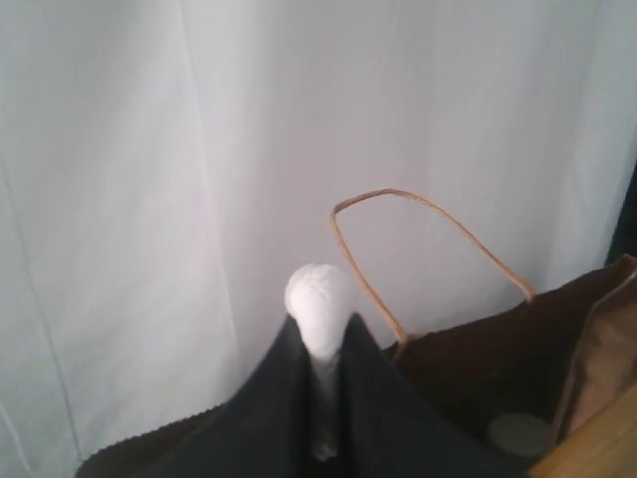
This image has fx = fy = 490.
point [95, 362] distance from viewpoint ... 49.0 centimetres
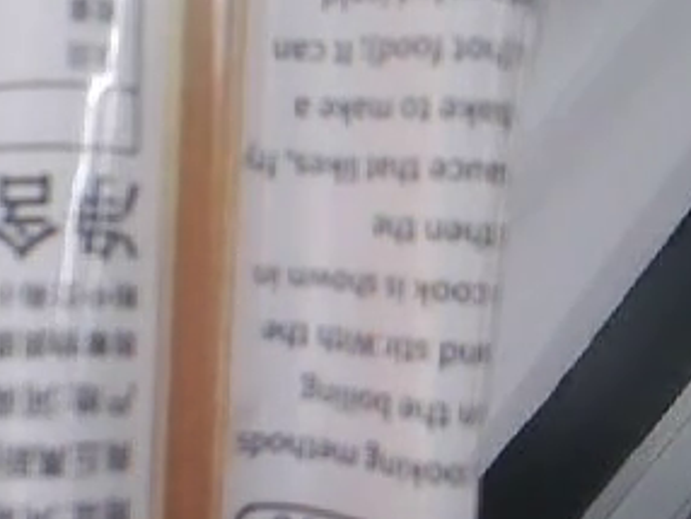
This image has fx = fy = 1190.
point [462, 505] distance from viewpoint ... 7.7 centimetres
